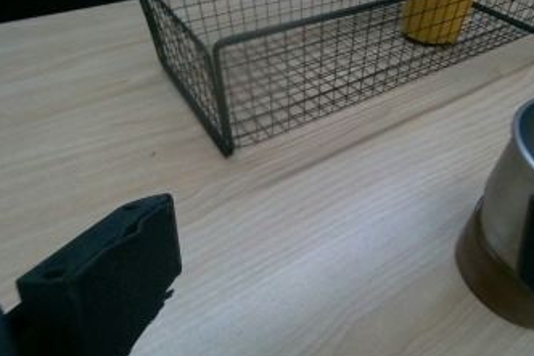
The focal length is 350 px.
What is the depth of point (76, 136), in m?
0.251
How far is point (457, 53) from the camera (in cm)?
34.4
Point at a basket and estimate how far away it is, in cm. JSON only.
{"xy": [274, 57], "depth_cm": 33.2}
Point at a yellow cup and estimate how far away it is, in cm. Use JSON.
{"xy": [435, 12], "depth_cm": 32.4}
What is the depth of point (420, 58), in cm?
33.4
